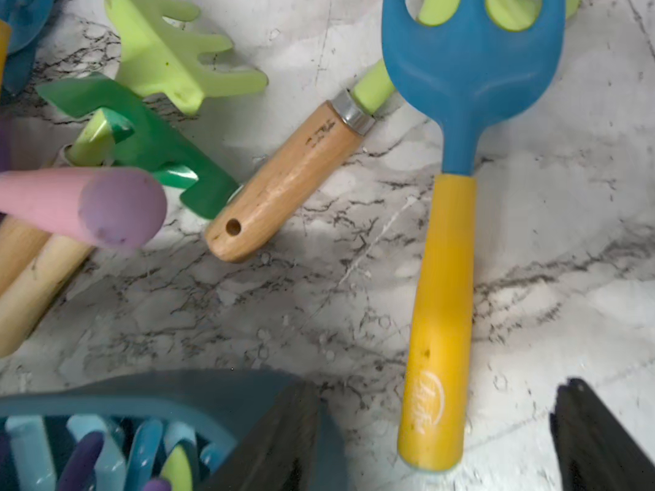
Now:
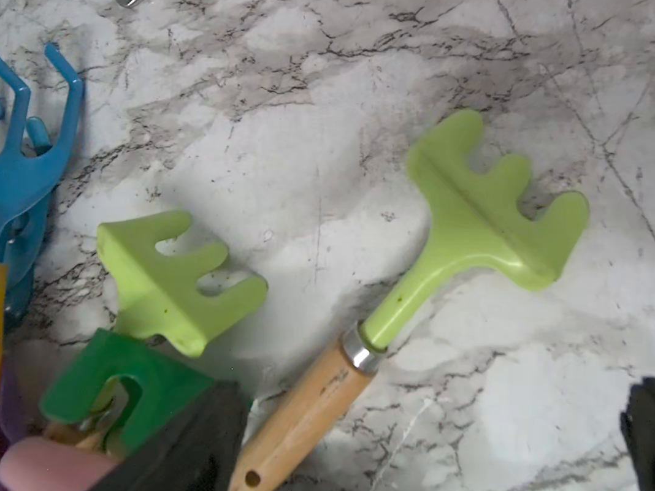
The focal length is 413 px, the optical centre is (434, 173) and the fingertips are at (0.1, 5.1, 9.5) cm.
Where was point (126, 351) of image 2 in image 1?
[123, 97]
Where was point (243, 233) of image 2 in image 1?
[250, 30]
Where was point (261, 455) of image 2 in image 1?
[243, 205]
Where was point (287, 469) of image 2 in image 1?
[268, 225]
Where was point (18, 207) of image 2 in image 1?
out of view
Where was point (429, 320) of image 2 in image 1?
[423, 125]
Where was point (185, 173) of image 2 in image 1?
out of view
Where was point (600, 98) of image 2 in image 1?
out of view
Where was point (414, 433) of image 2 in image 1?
[394, 227]
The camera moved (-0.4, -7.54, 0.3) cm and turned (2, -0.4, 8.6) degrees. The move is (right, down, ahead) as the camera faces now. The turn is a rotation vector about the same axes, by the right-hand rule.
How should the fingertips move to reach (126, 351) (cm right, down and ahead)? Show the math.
Match in image 1: (123, 97)
Lens distortion: small, but non-square pixels can throw off triangulation
Estimated depth ≈ 17.7 cm
Right of the camera ≈ -13.2 cm
Down from the camera ≈ 7.1 cm
Offset = (right, down, depth) - fingertips = (-13.2, 7.1, 17.7) - (0.1, 5.1, 9.5) = (-13.3, 2.0, 8.2) cm
Between the fingers? no
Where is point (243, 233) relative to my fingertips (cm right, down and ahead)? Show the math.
Match in image 1: (250, 30)
Lens distortion: small, but non-square pixels can throw off triangulation
Estimated depth ≈ 21.1 cm
Right of the camera ≈ -9.8 cm
Down from the camera ≈ 2.8 cm
Offset = (right, down, depth) - fingertips = (-9.8, 2.8, 21.1) - (0.1, 5.1, 9.5) = (-9.9, -2.3, 11.6) cm
Between the fingers? no
